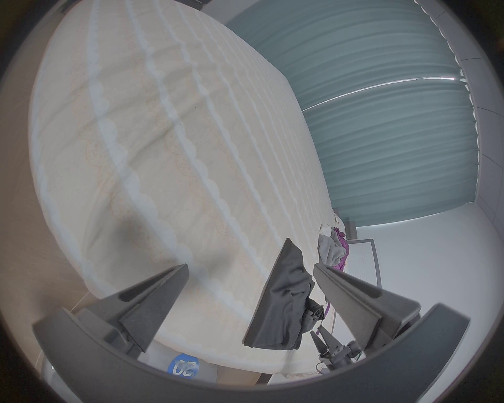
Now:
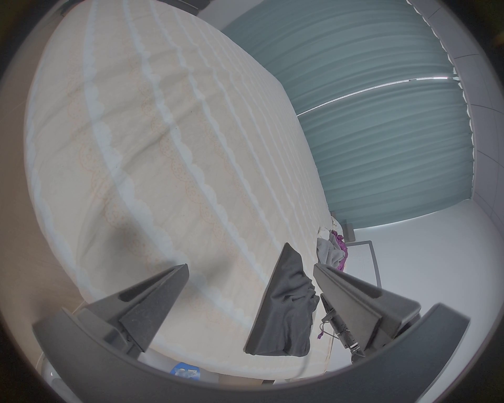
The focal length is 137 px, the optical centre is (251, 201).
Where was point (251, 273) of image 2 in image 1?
[252, 267]
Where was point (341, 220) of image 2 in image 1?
[344, 217]
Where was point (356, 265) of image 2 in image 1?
[357, 263]
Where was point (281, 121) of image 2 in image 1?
[285, 117]
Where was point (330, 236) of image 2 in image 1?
[332, 233]
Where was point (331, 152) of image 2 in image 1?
[335, 149]
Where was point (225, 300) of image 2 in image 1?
[226, 292]
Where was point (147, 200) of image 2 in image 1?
[152, 194]
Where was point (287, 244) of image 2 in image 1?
[288, 239]
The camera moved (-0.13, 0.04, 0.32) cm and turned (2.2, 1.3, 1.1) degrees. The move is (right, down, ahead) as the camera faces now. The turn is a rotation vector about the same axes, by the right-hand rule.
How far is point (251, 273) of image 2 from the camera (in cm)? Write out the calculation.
Match in image 1: (252, 267)
Lens distortion: too large to triangulate
Estimated depth ~ 19.3 cm
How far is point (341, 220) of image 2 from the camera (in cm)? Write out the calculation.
Match in image 1: (344, 217)
Lens distortion: too large to triangulate
Estimated depth ~ 175.3 cm
